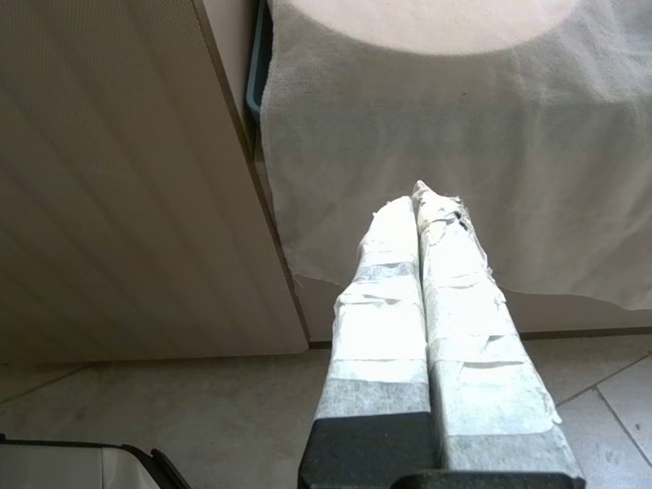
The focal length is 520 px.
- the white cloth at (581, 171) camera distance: 14.6 inches
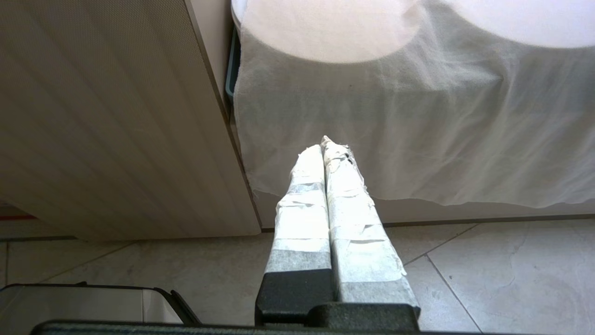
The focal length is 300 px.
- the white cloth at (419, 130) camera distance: 15.3 inches
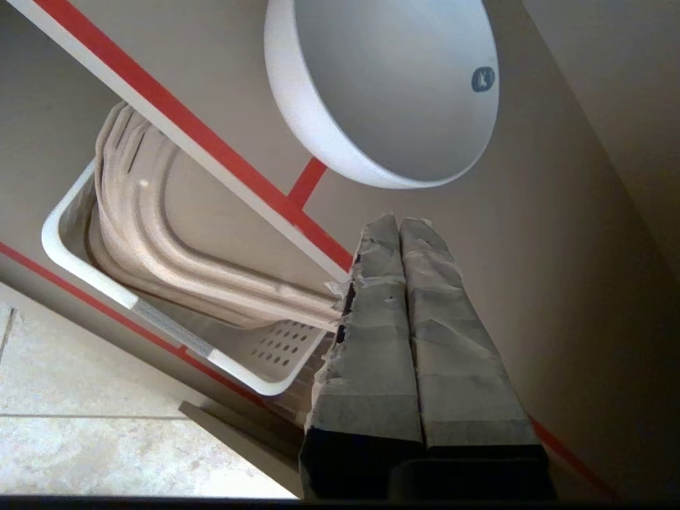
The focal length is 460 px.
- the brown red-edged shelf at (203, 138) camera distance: 7.9 inches
